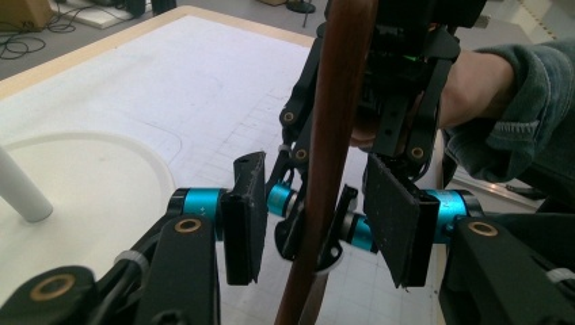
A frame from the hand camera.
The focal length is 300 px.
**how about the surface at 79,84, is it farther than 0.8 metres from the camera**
no

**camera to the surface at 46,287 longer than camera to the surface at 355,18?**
no

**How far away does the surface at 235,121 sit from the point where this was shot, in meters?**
around 0.369 metres

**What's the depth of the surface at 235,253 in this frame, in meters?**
around 0.078 metres

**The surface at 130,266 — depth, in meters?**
around 0.062 metres

